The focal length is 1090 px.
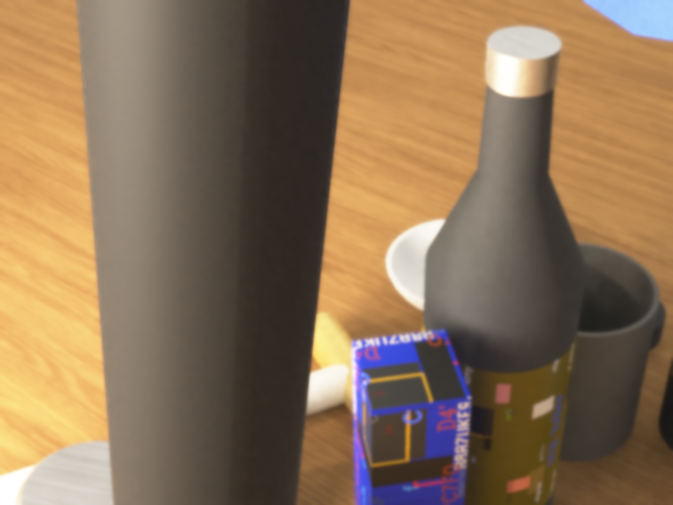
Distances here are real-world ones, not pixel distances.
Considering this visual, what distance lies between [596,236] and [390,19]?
418 mm

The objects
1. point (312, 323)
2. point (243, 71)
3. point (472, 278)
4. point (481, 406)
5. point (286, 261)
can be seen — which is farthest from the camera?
point (481, 406)

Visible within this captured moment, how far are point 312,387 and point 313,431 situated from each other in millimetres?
28

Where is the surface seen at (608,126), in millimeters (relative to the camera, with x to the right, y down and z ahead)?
(243, -112, 972)

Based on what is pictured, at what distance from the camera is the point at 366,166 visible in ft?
3.05

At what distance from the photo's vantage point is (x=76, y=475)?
1.649 ft

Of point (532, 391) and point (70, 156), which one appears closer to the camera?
point (532, 391)

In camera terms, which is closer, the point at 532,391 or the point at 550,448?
the point at 532,391

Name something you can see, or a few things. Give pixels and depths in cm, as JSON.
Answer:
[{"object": "bottle", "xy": [511, 281], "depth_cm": 48.4}]

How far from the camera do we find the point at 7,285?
2.661 ft

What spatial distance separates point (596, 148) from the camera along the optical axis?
3.095ft

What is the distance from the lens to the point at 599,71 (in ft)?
3.46

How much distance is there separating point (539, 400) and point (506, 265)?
0.08 m

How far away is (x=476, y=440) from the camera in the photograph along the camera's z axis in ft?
1.77

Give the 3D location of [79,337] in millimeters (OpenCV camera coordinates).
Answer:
(-180, 59, 763)

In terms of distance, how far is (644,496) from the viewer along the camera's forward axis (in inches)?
25.17

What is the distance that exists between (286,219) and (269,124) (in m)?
0.03

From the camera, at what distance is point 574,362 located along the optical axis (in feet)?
2.01
